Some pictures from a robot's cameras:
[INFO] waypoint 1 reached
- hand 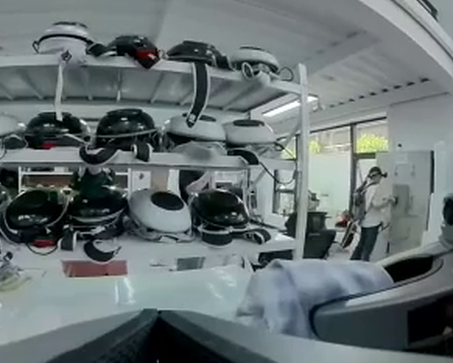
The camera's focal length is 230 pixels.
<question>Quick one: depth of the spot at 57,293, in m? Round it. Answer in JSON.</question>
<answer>{"estimate_m": 1.0}</answer>
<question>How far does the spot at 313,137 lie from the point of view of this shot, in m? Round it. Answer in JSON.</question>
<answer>{"estimate_m": 5.2}</answer>
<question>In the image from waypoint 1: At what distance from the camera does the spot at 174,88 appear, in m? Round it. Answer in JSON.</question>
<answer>{"estimate_m": 1.3}</answer>
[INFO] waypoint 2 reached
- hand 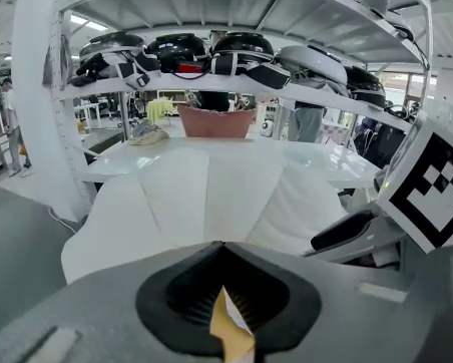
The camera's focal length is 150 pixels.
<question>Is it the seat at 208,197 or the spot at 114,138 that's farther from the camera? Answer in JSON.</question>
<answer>{"estimate": "spot at 114,138"}</answer>
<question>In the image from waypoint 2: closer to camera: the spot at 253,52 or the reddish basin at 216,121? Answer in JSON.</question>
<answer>{"estimate": "spot at 253,52"}</answer>
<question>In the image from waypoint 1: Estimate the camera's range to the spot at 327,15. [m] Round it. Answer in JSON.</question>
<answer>{"estimate_m": 2.0}</answer>
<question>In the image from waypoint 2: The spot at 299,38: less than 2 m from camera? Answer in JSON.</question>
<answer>{"estimate": true}</answer>
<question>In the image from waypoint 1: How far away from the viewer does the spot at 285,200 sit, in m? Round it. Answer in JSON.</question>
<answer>{"estimate_m": 5.8}</answer>
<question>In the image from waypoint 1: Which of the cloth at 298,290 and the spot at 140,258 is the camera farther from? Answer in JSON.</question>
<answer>{"estimate": "spot at 140,258"}</answer>
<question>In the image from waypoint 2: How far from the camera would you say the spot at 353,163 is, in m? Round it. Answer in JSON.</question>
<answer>{"estimate_m": 0.9}</answer>
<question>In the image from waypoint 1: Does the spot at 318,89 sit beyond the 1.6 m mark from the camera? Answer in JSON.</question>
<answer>{"estimate": true}</answer>
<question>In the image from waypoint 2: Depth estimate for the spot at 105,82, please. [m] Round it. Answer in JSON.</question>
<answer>{"estimate_m": 0.4}</answer>
